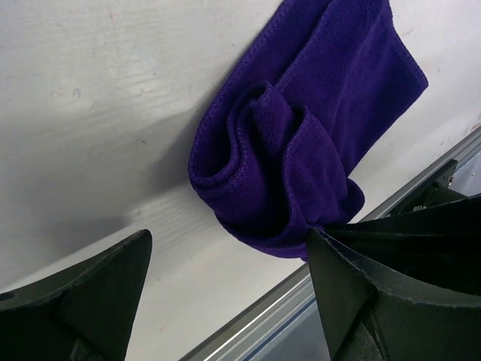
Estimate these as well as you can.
[request] How far is the deep purple soft cloth towel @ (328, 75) in front of your fingers, counting only the gripper's forward direction? (in m)
[reply] approx. 0.091 metres
[request] From the wrist camera view, is the deep purple soft cloth towel on the gripper's left side? Reply YES or NO.
[reply] NO
